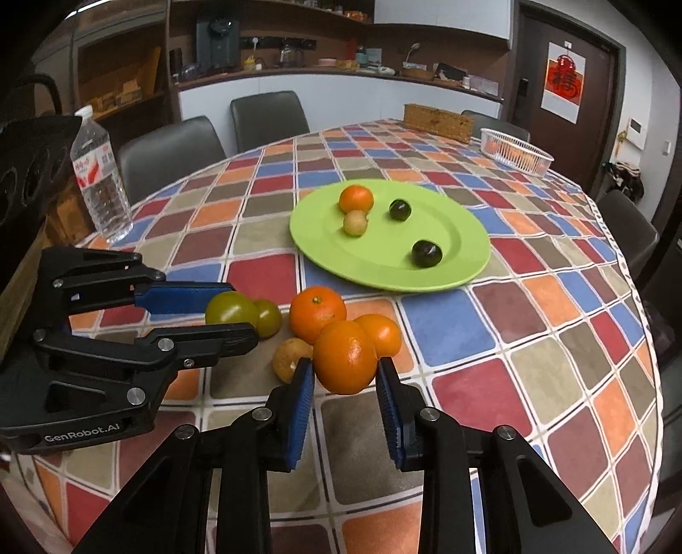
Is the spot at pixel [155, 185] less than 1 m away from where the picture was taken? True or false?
True
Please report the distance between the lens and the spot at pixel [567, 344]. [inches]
The spot at pixel [567, 344] sits about 7.3 in away.
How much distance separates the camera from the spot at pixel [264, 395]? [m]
I'd say 0.157 m.
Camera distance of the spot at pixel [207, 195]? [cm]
Maybe 37.0 cm.
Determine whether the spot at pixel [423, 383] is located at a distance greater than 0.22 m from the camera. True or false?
False
